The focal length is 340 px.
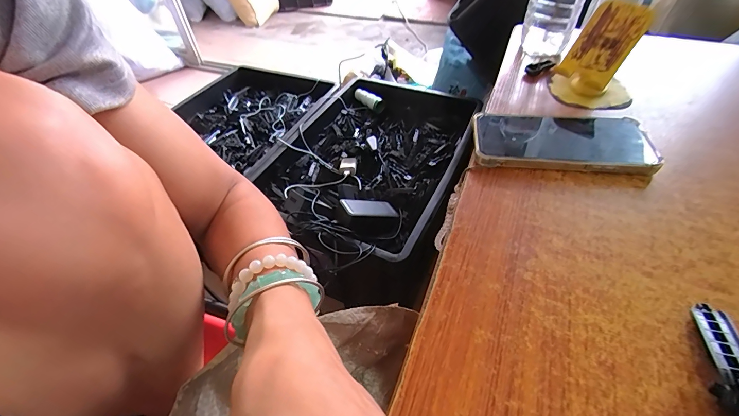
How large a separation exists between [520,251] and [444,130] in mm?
725

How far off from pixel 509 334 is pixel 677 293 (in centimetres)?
13.1

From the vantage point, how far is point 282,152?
865 millimetres

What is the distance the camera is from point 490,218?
303 mm

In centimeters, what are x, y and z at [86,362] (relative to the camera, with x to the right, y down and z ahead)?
(-12.9, 7.0, 15.6)

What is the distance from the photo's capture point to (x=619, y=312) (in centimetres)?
24.1

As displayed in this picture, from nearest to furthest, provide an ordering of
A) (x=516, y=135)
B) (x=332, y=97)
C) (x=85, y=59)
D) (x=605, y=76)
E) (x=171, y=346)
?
(x=85, y=59), (x=171, y=346), (x=605, y=76), (x=516, y=135), (x=332, y=97)

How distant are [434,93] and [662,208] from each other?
77.4cm

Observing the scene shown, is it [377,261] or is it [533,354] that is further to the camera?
[377,261]

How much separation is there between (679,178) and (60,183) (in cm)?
46.3

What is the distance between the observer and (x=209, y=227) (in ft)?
0.84

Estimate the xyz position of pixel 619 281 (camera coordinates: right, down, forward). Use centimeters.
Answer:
(18.7, 5.5, 25.7)

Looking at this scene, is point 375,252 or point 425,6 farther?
point 425,6

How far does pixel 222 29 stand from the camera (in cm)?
230.4

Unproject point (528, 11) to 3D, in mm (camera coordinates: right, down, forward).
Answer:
(227, -279, 489)

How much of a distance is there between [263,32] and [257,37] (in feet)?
0.22

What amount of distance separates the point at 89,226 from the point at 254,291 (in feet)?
0.26

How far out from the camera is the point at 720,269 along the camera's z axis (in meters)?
0.26

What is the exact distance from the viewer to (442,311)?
0.25m

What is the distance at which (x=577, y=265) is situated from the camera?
26.9 centimetres

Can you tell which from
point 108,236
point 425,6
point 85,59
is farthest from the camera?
point 425,6

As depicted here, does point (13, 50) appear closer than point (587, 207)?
Yes

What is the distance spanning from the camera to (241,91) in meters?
1.14
